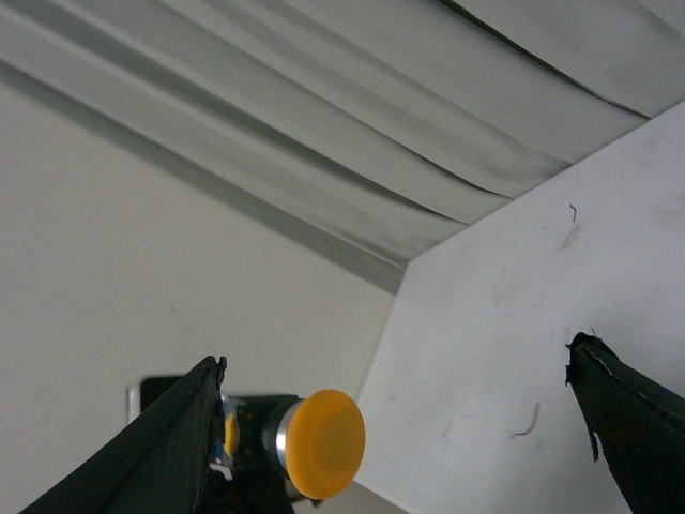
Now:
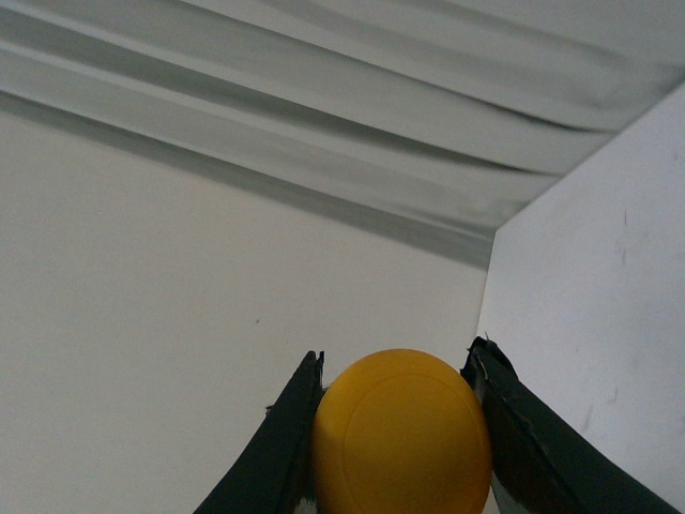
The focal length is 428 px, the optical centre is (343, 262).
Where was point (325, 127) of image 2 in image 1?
[273, 140]
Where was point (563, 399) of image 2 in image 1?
[432, 412]
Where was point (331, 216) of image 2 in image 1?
[264, 221]
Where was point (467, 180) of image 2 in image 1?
[390, 212]
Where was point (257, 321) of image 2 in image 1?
[174, 307]
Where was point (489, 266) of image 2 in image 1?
[398, 291]
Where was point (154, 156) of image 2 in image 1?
[98, 128]
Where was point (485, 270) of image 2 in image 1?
[393, 294]
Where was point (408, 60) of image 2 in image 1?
[354, 102]
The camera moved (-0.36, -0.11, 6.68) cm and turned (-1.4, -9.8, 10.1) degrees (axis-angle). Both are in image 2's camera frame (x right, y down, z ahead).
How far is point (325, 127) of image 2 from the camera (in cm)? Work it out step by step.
In image 1: (273, 140)
Lens distortion: small
Without the rotation = (273, 140) rotated by (1.4, 9.8, -10.1) degrees = (325, 139)
Shift in y = 139 - 127 = 12 px
Pixels from centre = 139 - 262 = -123 px
Depth = (focal length * move down - pixels from centre * move ahead) / shift = (428 * (-0.11) - (-123) * 6.68) / 12 = (-47.08 - (-821.64)) / 12 = 774.56 / 12 = 64.5 cm
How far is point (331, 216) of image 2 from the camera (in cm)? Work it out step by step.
In image 1: (264, 221)
Lens distortion: small
Without the rotation = (264, 221) rotated by (1.4, 9.8, -10.1) degrees = (331, 219)
Shift in y = 219 - 216 = 3 px, too small to triangulate
Estimated depth: about 87.0 cm
